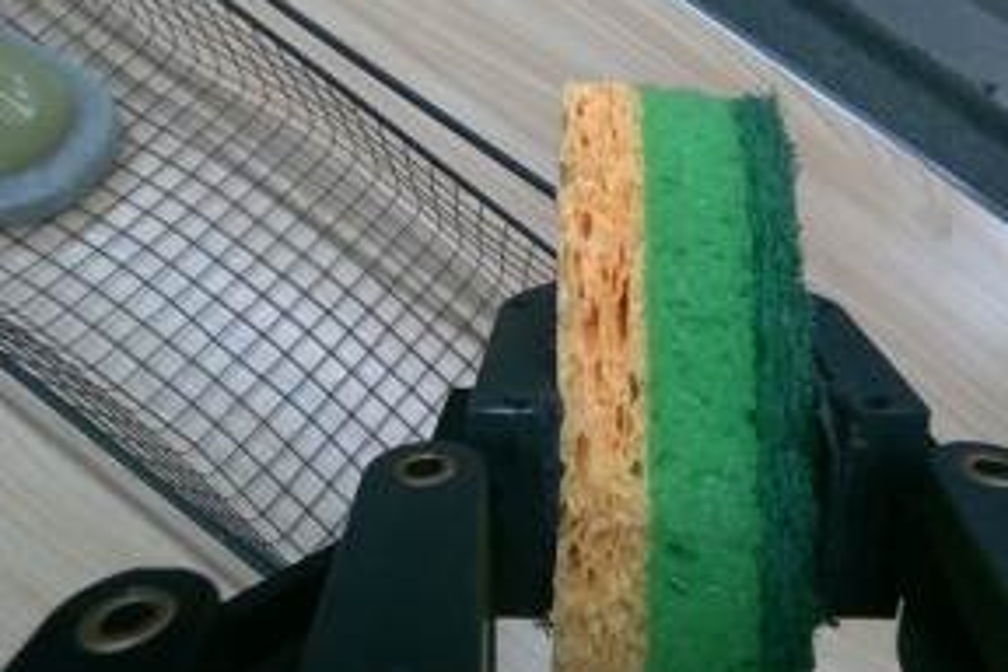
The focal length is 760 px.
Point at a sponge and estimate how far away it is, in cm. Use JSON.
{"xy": [687, 614], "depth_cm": 7.1}
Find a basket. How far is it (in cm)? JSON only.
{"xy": [243, 313], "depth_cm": 32.5}
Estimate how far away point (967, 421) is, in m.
0.383
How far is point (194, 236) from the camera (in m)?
0.334
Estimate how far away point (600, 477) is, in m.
0.074
